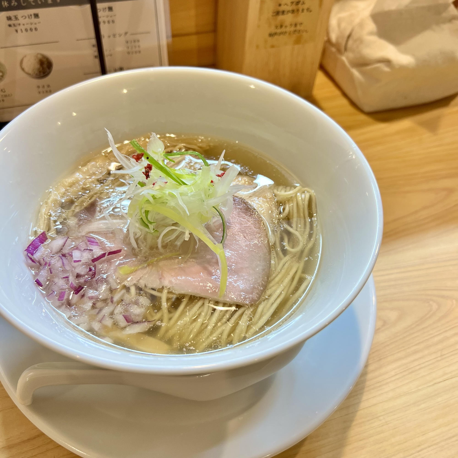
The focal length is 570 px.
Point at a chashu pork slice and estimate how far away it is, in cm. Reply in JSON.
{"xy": [206, 263], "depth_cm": 29.5}
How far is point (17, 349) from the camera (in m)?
0.268
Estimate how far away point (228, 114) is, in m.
0.338
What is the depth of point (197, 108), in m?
0.340
